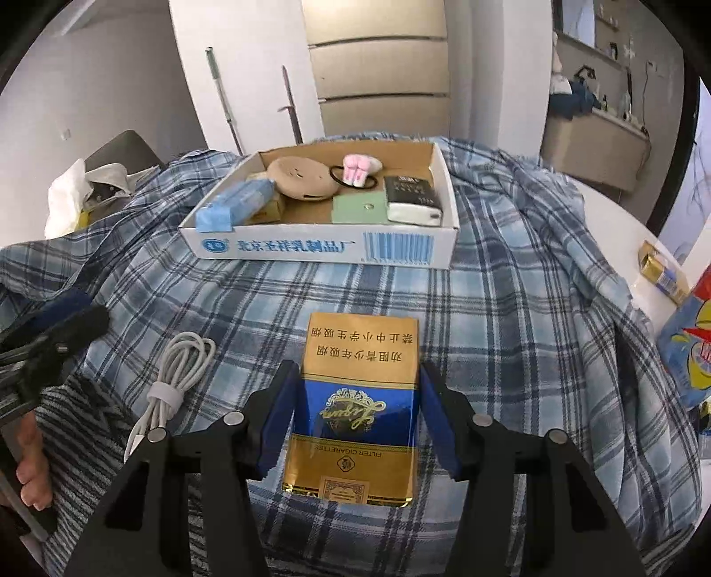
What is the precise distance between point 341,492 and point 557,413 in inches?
5.13

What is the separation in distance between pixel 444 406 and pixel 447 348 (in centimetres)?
8.4

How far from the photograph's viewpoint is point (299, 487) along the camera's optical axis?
9.1cm

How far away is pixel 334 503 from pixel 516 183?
32.0 centimetres

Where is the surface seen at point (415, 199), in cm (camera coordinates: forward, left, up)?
(22.7, -5.3, 8.5)

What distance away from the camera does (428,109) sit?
2.851 ft

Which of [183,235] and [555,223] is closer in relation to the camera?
[555,223]

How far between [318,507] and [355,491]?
0.041 metres

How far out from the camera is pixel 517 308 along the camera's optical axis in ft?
0.539

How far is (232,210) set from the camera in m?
0.195

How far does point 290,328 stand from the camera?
18.5cm

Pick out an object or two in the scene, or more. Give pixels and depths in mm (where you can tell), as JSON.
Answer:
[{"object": "coiled white cable", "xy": [177, 377]}, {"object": "pink hair tie", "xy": [360, 166]}, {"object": "blue tissue pack", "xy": [240, 206], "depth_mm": 204}, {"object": "white plastic bag", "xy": [66, 204]}, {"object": "colourful bag", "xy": [685, 350]}, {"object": "small gold pack", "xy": [662, 270]}]

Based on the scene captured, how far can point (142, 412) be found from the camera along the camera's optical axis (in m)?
0.141

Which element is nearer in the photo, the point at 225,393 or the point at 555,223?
the point at 225,393

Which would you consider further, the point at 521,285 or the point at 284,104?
the point at 284,104

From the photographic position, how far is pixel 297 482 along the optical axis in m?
0.092

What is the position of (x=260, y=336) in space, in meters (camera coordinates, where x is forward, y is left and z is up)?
(0.182, 0.066, -0.028)

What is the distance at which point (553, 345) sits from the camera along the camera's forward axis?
5.80 inches
